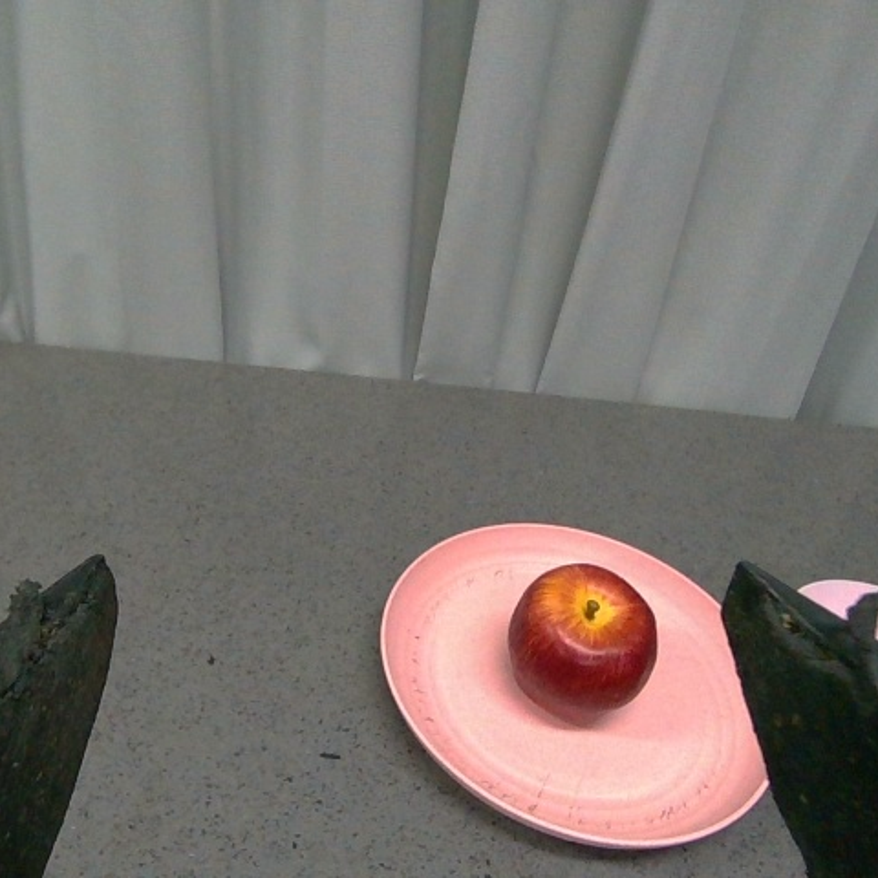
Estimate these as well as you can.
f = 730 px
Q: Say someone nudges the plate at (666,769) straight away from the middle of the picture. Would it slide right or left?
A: Right
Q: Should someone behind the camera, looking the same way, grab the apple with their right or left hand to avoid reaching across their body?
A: Right
